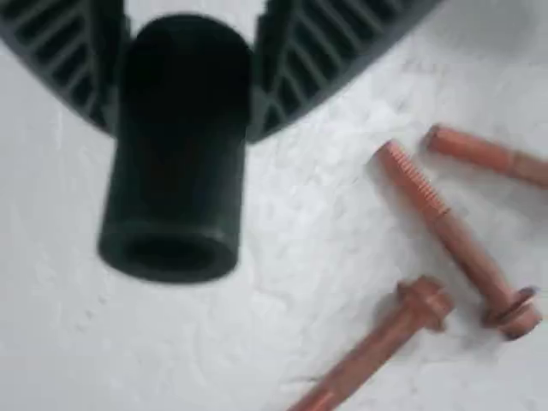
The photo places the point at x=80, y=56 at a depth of 4 in.
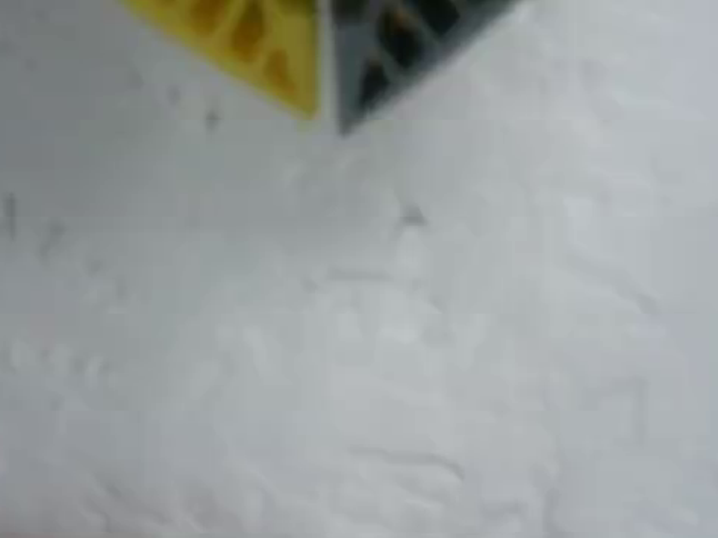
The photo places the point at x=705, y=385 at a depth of 6 in.
